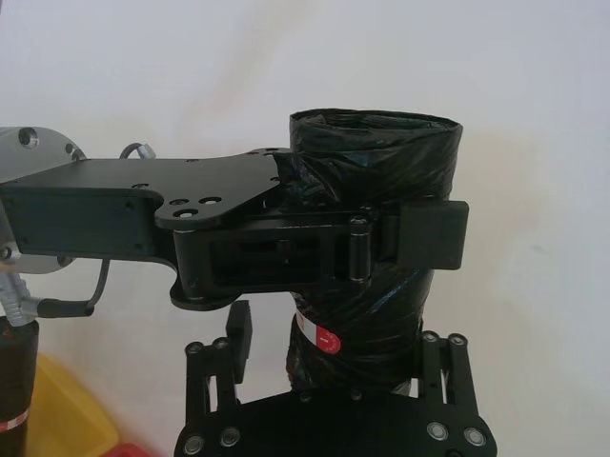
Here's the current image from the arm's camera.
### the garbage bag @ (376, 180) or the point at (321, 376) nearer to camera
the garbage bag @ (376, 180)

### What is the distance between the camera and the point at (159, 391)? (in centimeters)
around 36.4 centimeters

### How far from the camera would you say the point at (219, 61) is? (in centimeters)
around 27.3 centimeters

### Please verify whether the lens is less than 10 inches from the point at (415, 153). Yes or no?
yes

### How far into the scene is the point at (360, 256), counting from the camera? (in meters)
around 0.106 meters

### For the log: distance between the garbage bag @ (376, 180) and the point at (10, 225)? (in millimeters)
around 120 millimeters

